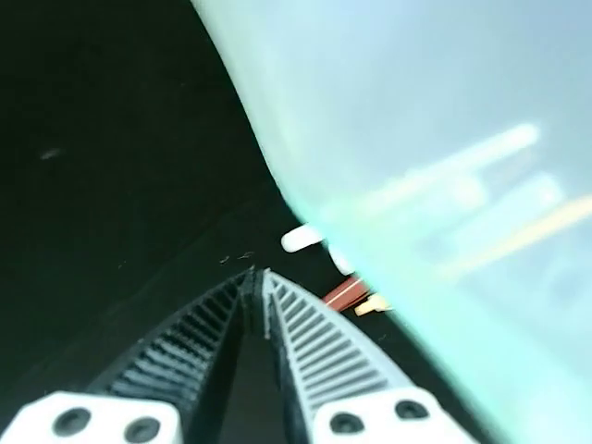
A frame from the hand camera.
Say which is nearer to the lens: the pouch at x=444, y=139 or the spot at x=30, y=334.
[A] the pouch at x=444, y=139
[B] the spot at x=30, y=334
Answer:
A
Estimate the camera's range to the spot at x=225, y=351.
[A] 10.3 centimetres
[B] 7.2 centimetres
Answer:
A
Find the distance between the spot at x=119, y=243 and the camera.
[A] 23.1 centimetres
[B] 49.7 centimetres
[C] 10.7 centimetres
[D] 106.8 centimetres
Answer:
A
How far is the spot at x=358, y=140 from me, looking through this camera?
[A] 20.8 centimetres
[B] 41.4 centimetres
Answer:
A
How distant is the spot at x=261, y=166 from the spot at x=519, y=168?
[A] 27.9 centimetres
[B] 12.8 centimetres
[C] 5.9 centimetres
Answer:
B
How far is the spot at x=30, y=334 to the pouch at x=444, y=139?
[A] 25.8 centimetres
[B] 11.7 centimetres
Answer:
A
